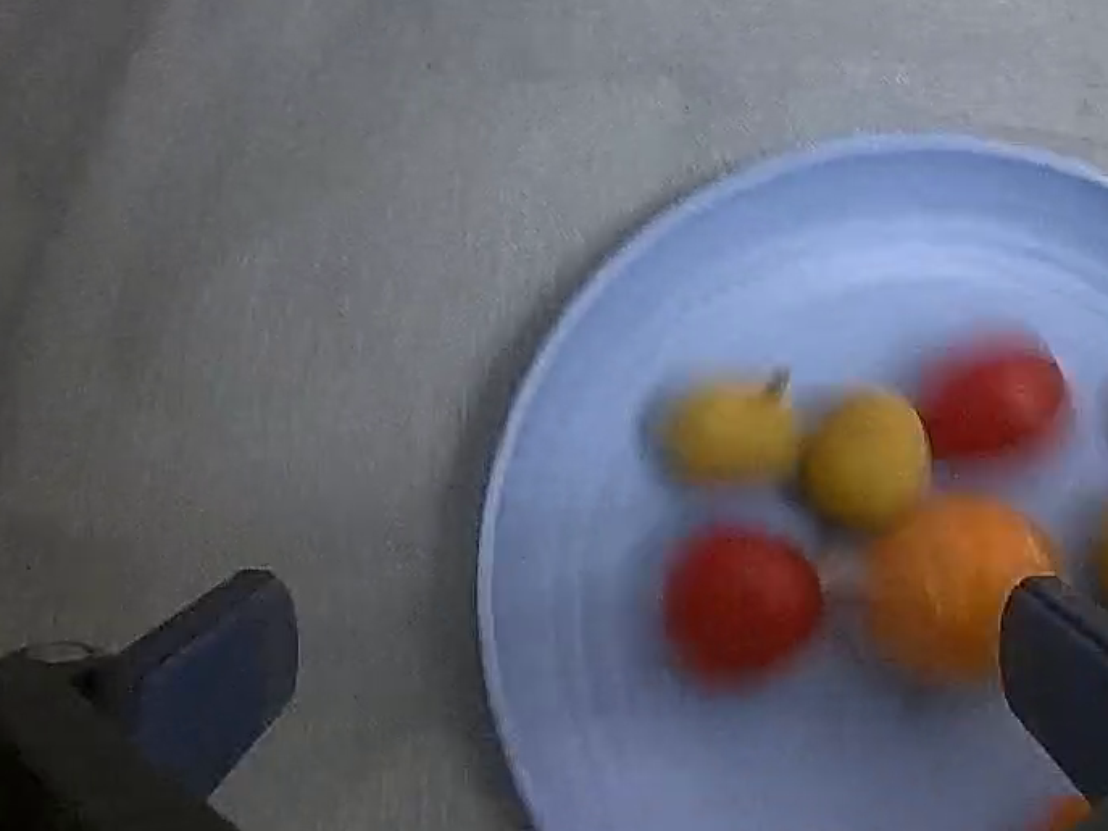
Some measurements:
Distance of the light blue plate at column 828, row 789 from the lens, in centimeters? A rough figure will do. Somewhere near 22 centimeters.
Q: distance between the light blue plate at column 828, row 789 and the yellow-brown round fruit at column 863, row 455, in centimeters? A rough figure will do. Around 7 centimeters.
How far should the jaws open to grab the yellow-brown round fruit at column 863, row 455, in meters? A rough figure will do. Probably around 0.03 meters.
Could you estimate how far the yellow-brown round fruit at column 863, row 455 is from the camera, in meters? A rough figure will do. The depth is 0.24 meters.
